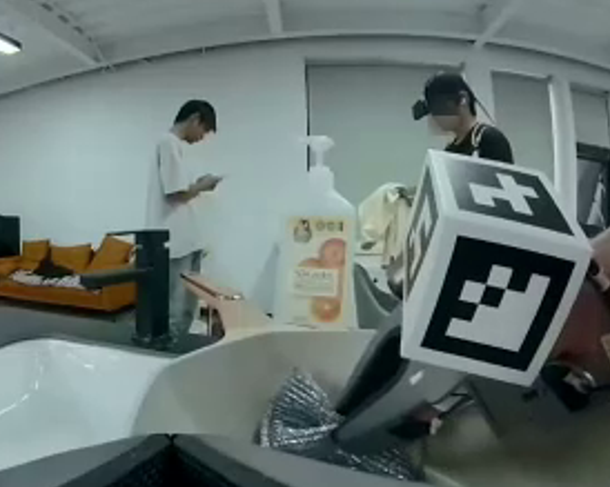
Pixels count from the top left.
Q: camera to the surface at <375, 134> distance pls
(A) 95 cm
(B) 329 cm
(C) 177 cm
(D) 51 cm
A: B
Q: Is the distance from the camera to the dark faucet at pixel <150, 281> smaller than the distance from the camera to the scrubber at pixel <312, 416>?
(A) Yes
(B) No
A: B
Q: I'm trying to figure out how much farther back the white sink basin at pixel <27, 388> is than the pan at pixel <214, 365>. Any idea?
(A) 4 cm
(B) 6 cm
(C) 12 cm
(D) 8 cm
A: C
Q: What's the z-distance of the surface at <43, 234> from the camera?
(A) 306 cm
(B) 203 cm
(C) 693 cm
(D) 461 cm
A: A
